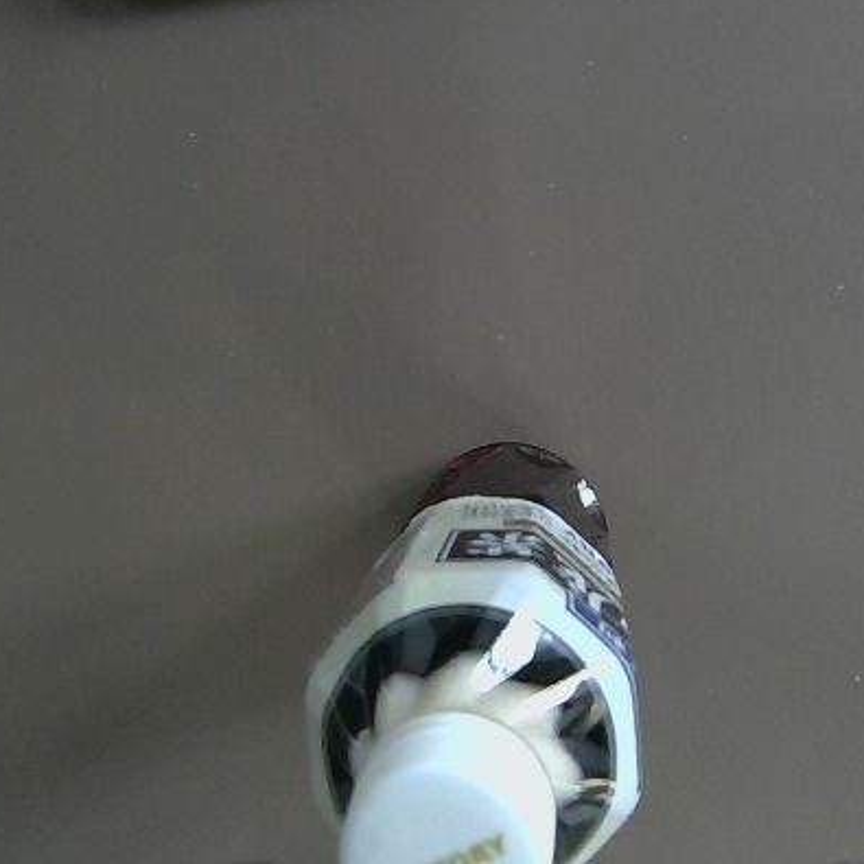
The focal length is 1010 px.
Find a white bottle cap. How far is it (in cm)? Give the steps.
Pixel: (451, 788)
Opposite edges: (357, 787), (550, 787)
Size in pixels = 550 − 357 = 193 px
Real size ≈ 2.9 cm
Distance = focal length × real size / size in pixels = 1010 × 2.9 / 193 = 15.2 cm
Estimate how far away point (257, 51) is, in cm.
35.4
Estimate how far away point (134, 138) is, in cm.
35.9
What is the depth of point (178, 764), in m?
0.363
